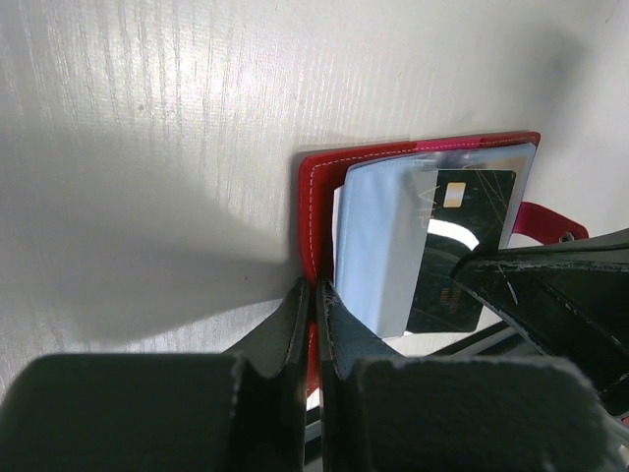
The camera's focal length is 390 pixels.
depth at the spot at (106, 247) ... 0.103 m
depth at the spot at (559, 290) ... 0.170 m
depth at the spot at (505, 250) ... 0.188 m
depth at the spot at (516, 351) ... 0.312 m
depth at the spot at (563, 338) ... 0.173 m
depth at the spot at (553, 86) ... 0.207 m
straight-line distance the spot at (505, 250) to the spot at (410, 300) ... 0.054 m
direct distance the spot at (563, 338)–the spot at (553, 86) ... 0.134 m
